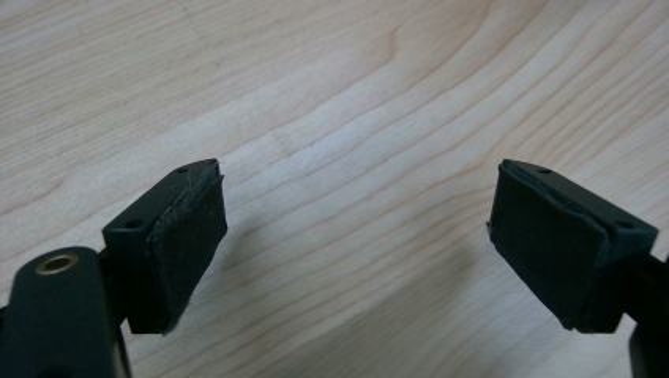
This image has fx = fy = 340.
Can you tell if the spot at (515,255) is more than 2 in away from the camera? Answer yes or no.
yes

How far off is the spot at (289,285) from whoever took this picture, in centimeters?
10.3 cm

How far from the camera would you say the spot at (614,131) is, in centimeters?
12.7 cm

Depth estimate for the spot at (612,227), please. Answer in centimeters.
6.3 cm

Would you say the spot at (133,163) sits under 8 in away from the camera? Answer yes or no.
yes

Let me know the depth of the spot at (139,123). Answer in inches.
4.8 in

